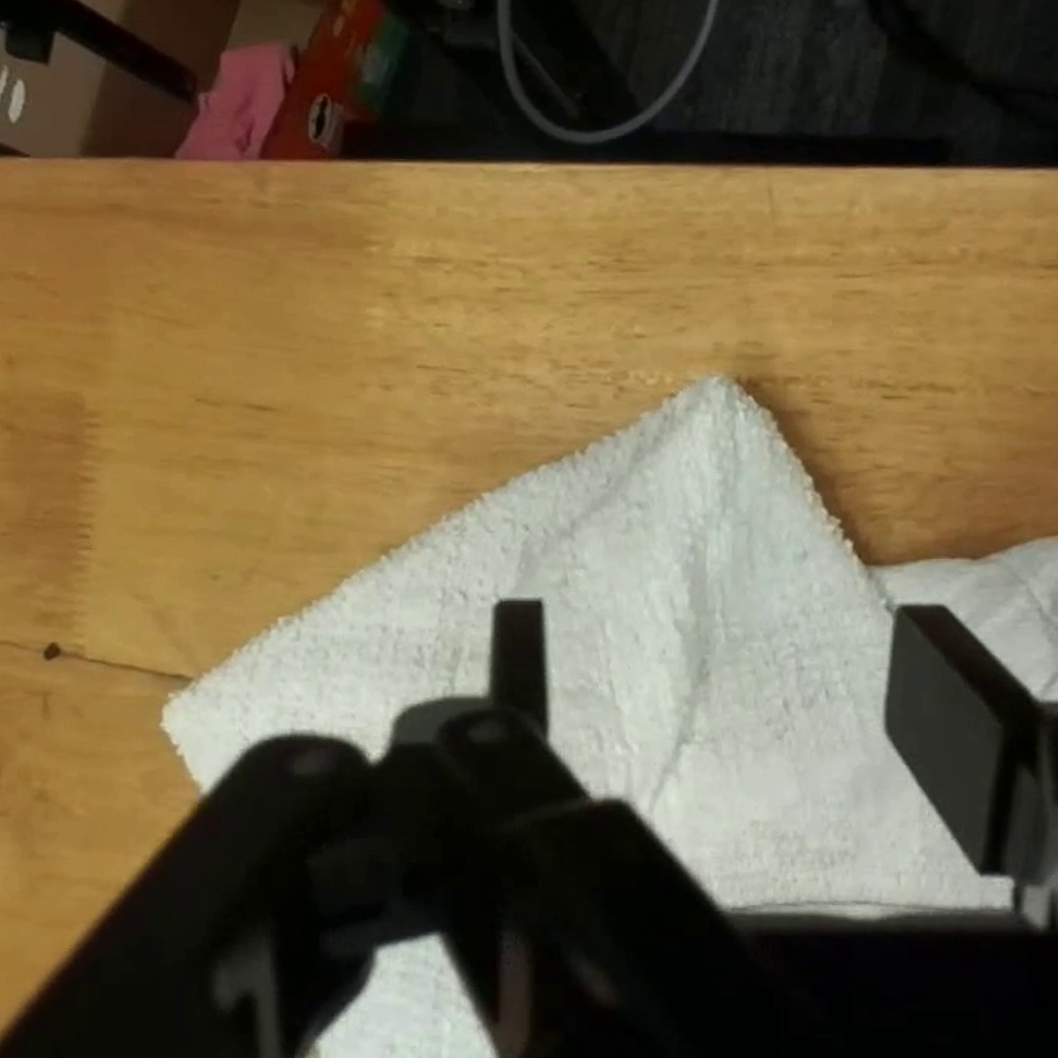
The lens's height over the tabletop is 0.267 metres.
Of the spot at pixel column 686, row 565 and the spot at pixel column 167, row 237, the spot at pixel column 167, row 237 is lower.
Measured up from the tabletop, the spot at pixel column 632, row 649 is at 0.024 metres.
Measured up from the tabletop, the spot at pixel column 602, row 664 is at 0.025 metres.
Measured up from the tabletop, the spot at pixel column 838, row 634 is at 0.016 metres.
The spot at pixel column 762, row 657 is 0.017 metres above the tabletop.
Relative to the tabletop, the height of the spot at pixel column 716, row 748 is 0.015 metres.
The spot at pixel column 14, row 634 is 0.000 metres above the tabletop.
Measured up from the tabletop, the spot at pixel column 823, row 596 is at 0.017 metres.
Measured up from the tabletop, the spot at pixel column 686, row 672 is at 0.023 metres.
